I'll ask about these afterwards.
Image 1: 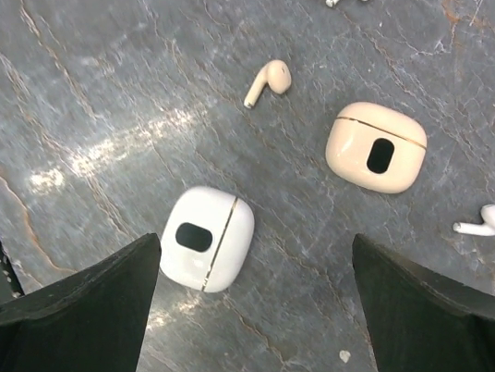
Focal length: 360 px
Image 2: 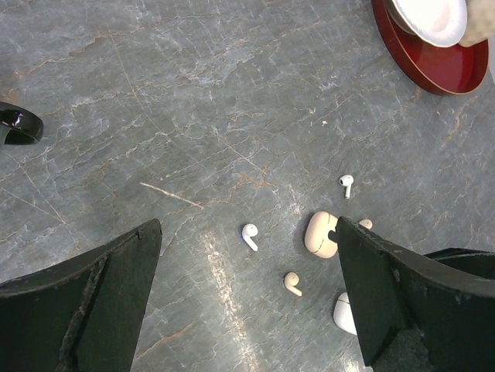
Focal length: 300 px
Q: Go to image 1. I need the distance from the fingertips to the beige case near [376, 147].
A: 8.8cm
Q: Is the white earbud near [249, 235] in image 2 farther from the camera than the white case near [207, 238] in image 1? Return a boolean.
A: true
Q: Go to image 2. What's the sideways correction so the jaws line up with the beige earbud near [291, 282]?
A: 4.7cm to the right
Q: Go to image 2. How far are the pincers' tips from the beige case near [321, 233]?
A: 22.9cm
